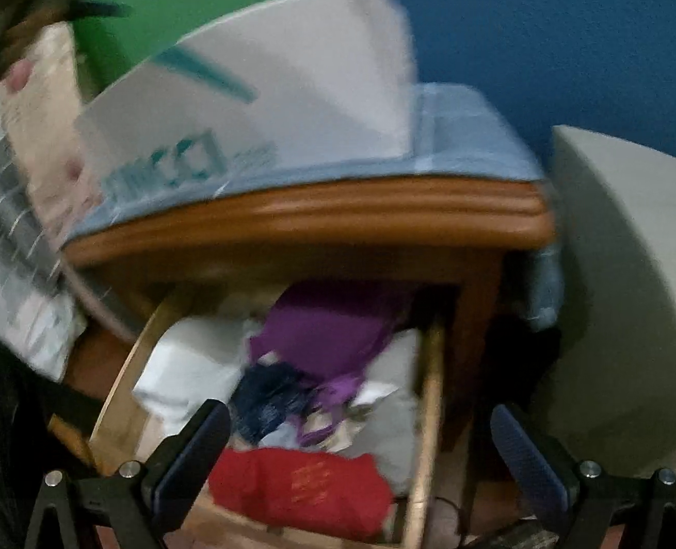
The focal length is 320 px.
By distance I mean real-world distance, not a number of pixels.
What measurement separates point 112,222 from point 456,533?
2.021 feet

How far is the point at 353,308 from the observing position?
1.031 feet

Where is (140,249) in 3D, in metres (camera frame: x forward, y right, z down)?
(0.222, -0.161, -0.024)

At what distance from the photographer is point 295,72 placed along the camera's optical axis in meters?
0.153

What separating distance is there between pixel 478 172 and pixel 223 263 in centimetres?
20.7

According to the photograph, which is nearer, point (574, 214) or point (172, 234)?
point (172, 234)

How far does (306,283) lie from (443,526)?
439mm

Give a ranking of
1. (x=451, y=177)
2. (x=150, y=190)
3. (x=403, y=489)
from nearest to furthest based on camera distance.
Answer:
1. (x=451, y=177)
2. (x=403, y=489)
3. (x=150, y=190)

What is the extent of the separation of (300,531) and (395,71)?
29.9cm

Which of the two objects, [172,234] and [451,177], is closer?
[451,177]

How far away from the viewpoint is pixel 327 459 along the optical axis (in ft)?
0.615

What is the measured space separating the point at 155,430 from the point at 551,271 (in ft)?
1.505

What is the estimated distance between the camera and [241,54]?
0.484 ft

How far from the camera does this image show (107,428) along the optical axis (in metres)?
0.271

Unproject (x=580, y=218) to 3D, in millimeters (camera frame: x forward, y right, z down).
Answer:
(258, 253, -66)

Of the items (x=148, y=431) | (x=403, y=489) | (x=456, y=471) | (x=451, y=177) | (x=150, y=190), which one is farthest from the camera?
(x=456, y=471)

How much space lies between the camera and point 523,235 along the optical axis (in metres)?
0.140

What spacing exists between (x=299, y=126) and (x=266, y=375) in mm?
230

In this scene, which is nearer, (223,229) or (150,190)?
(223,229)

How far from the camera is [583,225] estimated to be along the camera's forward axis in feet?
0.821

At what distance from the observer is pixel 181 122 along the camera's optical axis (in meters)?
0.186

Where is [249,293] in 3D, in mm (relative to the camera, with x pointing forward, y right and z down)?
(454, -131, 26)

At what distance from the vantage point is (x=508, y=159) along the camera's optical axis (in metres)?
0.159
